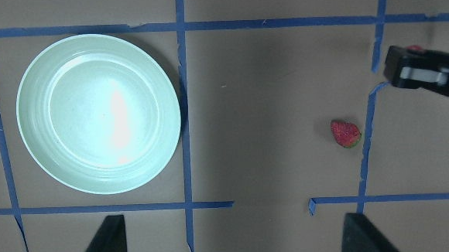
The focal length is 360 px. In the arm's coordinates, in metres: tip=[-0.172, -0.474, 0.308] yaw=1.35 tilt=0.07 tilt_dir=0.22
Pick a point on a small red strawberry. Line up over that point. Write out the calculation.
Small red strawberry: at (346, 133)
Spot straight below the gripper: (215, 101)
Error right in the picture ~ 0.163 m
Error up in the picture ~ -0.039 m
Picture right, in the arm's axes = (cos(yaw), sin(yaw)) = (cos(1.35), sin(1.35)) = (0.219, 0.976)
Picture up, in the arm's axes = (-sin(yaw), cos(yaw)) = (-0.976, 0.219)
Move = error right * picture right + error up * picture up = 0.163 * (0.219, 0.976) + (-0.039) * (-0.976, 0.219) = (0.074, 0.151) m
Target = tip + move = (-0.172, -0.474) + (0.074, 0.151) = (-0.098, -0.323) m
Length of the move = sqrt(0.074**2 + 0.151**2) = 0.168 m
Lined up to begin with (within 0.02 m)? 0.168 >= 0.02, so no
